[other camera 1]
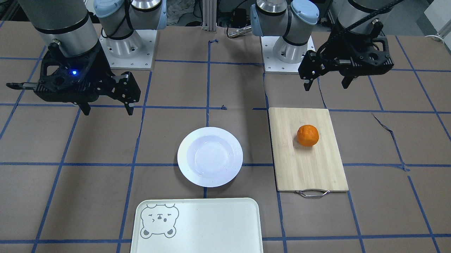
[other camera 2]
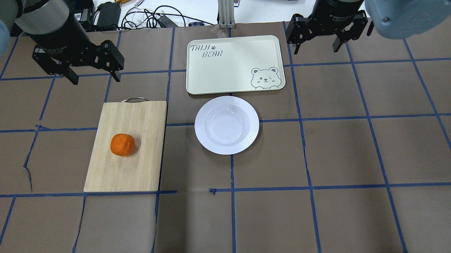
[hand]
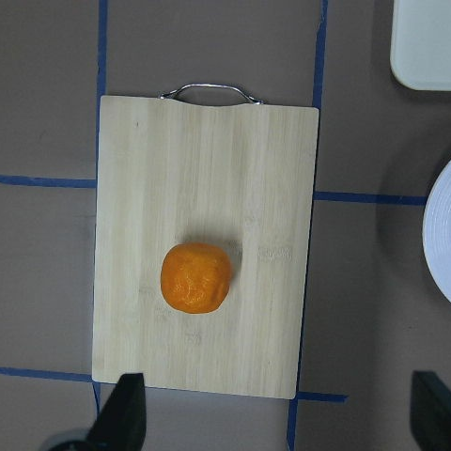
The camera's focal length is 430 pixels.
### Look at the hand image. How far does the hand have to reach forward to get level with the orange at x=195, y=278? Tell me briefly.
Close to 27.4 centimetres.

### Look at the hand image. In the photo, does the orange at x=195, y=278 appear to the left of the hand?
Yes.

